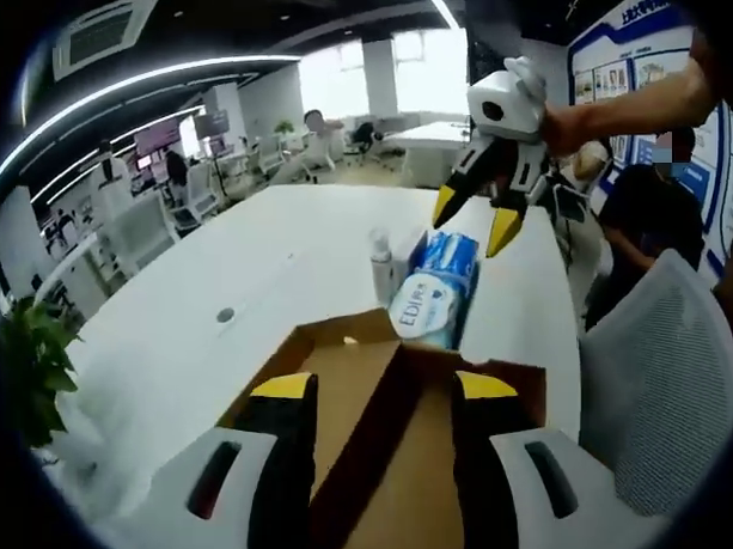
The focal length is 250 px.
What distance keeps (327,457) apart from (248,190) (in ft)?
12.11

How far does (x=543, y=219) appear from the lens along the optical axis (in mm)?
598

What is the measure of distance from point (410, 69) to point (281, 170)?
10.693 feet

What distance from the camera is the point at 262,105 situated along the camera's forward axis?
196.24 inches

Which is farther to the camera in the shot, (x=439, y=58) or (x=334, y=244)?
(x=439, y=58)

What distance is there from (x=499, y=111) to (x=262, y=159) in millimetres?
3733

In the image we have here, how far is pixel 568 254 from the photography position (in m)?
1.52

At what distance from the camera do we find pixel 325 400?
0.758 feet

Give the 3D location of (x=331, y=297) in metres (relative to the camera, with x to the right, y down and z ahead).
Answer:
(-0.061, 0.040, 0.447)

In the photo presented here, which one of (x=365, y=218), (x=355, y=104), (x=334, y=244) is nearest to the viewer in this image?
(x=334, y=244)

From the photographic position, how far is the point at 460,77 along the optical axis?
3405mm

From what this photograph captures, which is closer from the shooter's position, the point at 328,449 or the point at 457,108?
the point at 328,449

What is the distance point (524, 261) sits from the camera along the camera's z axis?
46.0cm

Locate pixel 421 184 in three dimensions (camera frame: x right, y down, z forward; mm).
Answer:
(536, -881, 2347)

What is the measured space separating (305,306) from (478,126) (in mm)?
380

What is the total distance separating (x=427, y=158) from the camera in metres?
2.19

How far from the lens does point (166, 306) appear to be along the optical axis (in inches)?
18.64
